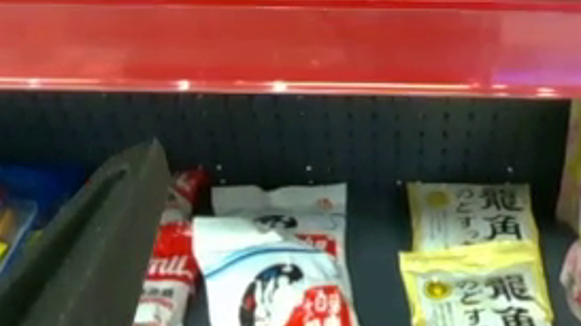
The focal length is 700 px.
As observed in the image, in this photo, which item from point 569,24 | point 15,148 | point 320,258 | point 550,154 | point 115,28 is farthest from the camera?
point 15,148

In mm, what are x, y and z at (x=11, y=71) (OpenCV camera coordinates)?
(-113, -37, 314)

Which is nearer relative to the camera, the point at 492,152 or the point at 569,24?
the point at 569,24

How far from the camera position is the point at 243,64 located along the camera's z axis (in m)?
0.295

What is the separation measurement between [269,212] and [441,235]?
0.558 ft

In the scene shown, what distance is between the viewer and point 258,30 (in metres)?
0.289

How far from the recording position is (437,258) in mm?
642

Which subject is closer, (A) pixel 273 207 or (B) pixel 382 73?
(B) pixel 382 73

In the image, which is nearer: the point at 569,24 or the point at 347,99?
the point at 569,24

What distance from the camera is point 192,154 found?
738 millimetres

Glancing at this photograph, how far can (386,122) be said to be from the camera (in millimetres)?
679

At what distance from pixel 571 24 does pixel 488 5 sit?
3.4 centimetres

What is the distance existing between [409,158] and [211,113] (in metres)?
0.199

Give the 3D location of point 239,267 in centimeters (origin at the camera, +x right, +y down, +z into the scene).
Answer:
(-4.0, 8.8, 59.9)

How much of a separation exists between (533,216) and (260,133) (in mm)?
281

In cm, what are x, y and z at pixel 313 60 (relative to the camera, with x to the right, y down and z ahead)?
(1.1, -4.1, 29.0)

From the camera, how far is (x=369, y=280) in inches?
25.70

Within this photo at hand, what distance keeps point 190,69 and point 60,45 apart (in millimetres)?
54

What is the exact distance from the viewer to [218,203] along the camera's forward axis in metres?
0.719

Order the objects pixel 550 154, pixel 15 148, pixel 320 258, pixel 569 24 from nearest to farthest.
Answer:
pixel 569 24 → pixel 320 258 → pixel 550 154 → pixel 15 148

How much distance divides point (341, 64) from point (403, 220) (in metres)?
0.435

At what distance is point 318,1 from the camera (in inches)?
11.14

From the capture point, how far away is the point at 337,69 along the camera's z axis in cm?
28.9
